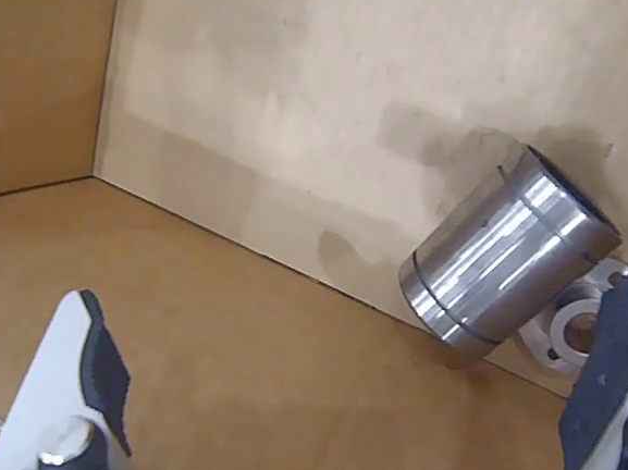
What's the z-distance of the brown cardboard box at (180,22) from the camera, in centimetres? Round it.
24
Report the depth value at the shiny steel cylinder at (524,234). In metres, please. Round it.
0.18
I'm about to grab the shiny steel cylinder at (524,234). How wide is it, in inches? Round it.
2
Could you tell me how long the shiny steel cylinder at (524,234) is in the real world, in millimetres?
73
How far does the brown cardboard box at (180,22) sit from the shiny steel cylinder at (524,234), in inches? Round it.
7
